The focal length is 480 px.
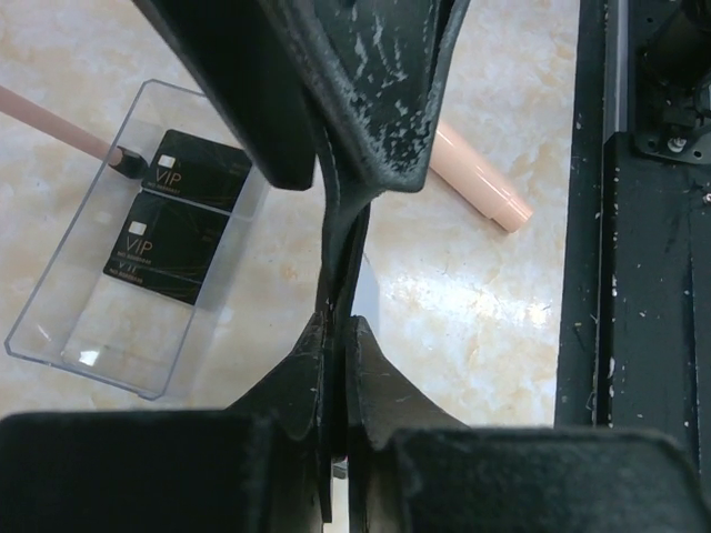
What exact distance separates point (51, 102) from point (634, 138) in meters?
0.489

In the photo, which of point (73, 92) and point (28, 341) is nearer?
point (28, 341)

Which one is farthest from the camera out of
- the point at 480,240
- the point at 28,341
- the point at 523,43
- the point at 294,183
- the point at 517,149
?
the point at 523,43

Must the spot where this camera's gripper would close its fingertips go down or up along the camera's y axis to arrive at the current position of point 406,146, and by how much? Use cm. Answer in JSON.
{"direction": "up", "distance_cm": 4.1}

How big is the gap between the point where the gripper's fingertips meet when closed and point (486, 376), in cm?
22.9

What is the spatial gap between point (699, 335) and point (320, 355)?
377 millimetres

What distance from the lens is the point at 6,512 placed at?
0.094 ft

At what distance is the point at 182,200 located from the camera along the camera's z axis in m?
0.352

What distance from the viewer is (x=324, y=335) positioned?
4.72 inches

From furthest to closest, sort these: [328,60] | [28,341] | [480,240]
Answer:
[480,240] → [28,341] → [328,60]

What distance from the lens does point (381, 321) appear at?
0.352 meters

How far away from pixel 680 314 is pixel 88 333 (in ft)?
1.442

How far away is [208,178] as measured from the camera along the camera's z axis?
0.358 metres

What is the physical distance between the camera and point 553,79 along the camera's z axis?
0.443 m

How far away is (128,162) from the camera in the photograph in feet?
1.140

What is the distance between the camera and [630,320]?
1.221 feet

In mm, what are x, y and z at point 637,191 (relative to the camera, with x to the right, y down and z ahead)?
(237, -63, 409)

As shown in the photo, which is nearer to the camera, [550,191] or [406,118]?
[406,118]

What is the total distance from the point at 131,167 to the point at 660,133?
1.441 ft

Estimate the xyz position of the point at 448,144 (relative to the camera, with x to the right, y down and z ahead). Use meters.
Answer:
(0.071, -0.093, 0.370)

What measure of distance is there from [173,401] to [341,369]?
252mm

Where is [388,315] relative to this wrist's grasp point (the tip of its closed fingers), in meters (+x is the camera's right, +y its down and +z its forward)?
(0.029, 0.017, 0.204)

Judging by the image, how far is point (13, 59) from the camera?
15.16 inches

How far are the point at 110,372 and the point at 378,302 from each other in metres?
0.191

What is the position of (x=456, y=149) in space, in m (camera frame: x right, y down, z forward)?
(0.076, -0.090, 0.369)

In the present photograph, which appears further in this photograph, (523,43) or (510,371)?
(523,43)

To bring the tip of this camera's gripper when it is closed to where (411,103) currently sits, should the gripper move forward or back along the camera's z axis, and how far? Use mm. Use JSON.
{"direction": "back", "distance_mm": 63}
